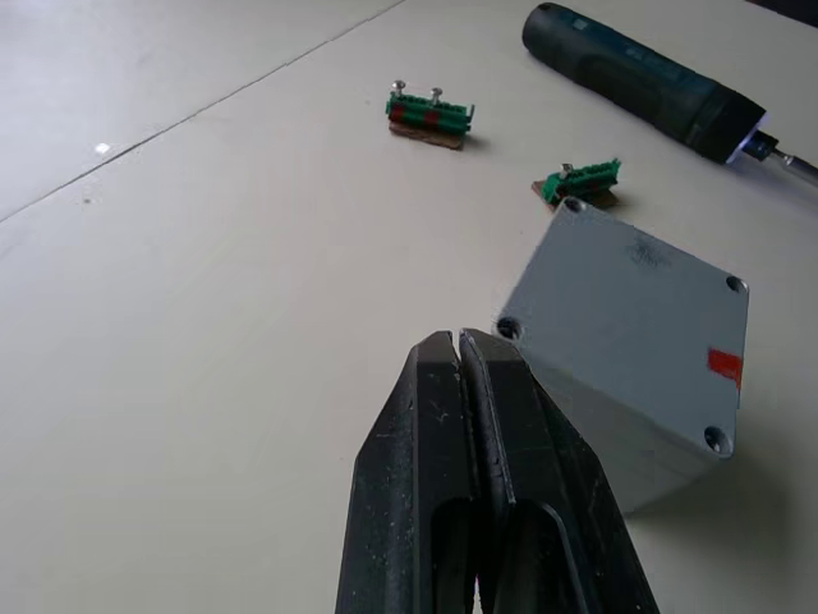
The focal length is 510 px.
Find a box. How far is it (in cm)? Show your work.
Pixel: (634, 348)
Edges: (504, 308), (735, 421)
Span in pixels = √((735 - 504)² + (421 - 308)²) = 257 px
Actual span ≈ 6.9 cm
Depth = focal length × actual span / span in pixels = 510 × 6.9 / 257 = 13.7 cm
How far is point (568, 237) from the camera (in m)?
0.171
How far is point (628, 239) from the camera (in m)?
0.175
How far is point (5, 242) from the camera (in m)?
0.202
